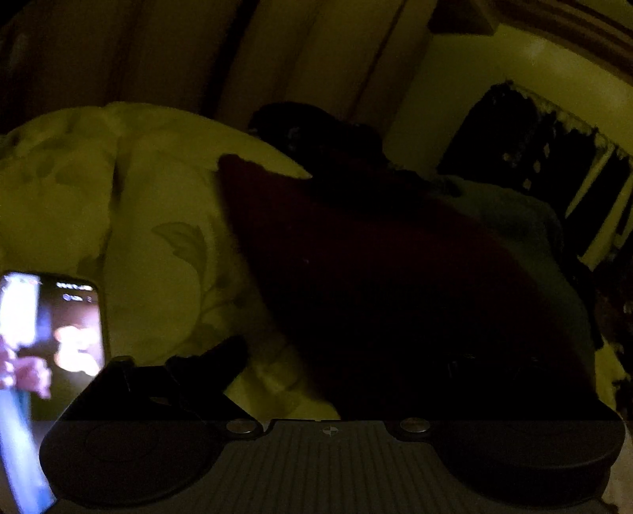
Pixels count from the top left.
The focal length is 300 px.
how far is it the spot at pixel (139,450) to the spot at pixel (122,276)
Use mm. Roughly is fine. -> roughly 135 mm
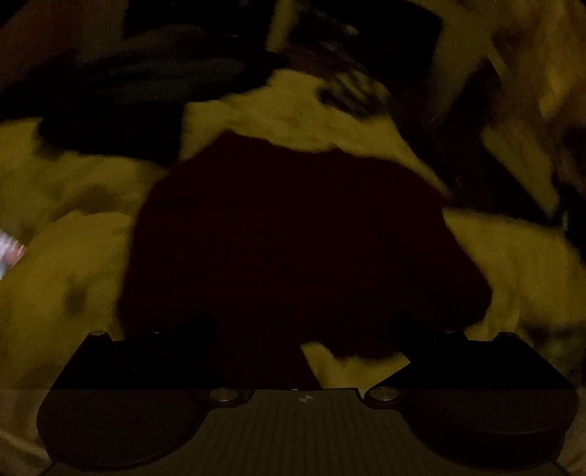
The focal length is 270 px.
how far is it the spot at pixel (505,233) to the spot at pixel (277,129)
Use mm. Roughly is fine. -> roughly 593 mm
